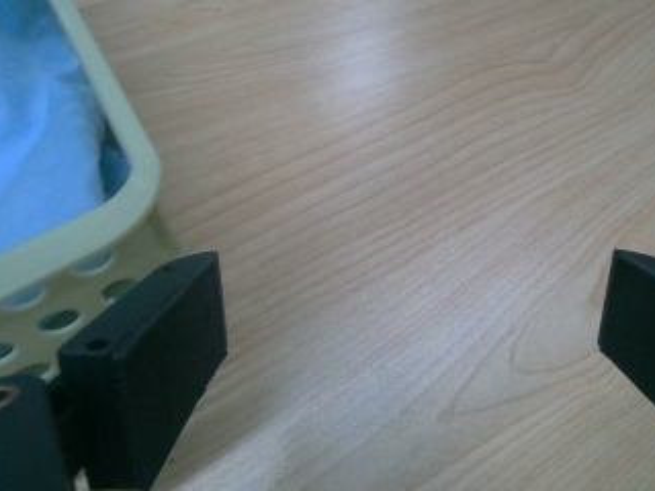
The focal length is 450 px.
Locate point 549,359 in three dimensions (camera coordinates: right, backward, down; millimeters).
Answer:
(79, -152, 41)

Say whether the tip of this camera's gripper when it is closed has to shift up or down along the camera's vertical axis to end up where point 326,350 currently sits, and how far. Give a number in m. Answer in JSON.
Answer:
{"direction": "down", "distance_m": 0.030}

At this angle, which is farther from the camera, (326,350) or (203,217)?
(203,217)

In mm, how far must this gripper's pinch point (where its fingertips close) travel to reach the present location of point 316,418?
65

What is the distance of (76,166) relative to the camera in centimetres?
15.5

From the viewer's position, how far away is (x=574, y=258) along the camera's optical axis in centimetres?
17.4

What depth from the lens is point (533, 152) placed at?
210 millimetres

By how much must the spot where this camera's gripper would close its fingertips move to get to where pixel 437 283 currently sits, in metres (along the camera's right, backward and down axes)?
(0.024, -0.060, 0.007)

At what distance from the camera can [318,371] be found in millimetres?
157

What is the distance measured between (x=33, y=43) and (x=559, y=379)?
0.262 m

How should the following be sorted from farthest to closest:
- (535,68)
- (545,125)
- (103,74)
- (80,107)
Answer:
(535,68)
(545,125)
(80,107)
(103,74)

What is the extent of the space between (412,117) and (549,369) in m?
0.139

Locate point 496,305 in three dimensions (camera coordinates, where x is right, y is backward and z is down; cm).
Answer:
(6.5, -16.5, 2.3)

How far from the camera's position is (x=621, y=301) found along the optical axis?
0.280 ft

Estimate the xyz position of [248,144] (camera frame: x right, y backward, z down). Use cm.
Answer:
(-3.8, -22.4, -5.0)

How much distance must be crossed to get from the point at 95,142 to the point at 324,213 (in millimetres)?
91

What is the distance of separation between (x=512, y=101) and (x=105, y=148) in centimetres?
19.7

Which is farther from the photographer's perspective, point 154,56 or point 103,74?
point 154,56

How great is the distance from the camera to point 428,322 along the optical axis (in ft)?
0.537

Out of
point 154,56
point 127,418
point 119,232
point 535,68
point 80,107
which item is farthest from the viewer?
point 154,56

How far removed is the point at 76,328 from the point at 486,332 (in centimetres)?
12.9

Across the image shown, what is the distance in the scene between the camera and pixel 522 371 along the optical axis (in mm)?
151

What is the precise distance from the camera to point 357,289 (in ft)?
0.570

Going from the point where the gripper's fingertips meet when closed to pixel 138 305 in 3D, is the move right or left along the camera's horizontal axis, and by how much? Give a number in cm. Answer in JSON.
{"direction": "left", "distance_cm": 5.0}

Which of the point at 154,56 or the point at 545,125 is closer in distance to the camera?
the point at 545,125

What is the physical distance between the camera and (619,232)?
0.591 feet

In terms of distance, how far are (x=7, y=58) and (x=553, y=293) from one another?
0.810ft
